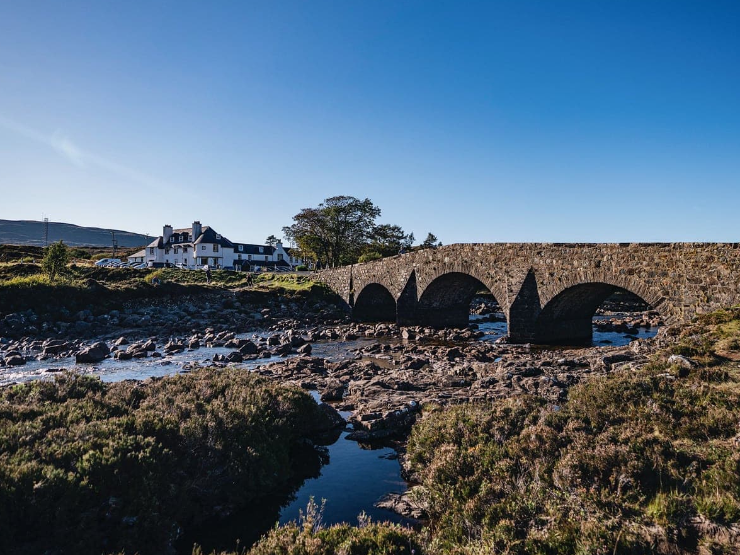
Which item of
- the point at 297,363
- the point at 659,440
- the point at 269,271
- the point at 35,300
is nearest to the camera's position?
the point at 659,440

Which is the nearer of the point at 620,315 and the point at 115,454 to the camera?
the point at 115,454

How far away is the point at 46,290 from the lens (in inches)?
1516

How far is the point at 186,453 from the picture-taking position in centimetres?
839

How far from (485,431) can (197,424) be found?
18.2 ft

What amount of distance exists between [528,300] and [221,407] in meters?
18.2

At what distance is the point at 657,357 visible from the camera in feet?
42.3

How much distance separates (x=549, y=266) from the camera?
2265 centimetres

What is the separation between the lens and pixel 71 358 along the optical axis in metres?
24.6

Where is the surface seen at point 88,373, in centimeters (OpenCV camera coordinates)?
(-1163, 398, 2010)

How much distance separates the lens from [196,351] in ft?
85.5

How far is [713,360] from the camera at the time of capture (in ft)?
36.5

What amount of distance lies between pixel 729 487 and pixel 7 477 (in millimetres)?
9476

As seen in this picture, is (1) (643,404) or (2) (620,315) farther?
(2) (620,315)

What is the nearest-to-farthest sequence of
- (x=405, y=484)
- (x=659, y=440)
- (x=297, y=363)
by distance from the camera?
(x=659, y=440), (x=405, y=484), (x=297, y=363)

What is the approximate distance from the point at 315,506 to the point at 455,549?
3122mm

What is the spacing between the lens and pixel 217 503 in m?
7.94

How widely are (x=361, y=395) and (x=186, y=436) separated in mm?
6587

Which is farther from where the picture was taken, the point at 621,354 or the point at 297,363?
the point at 297,363

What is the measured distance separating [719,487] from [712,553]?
140cm

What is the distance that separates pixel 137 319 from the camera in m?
35.6

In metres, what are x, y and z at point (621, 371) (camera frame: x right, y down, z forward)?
(6.83, 2.56, 11.94)

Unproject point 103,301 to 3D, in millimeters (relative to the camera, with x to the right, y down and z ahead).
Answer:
(-21929, 1969, 39835)
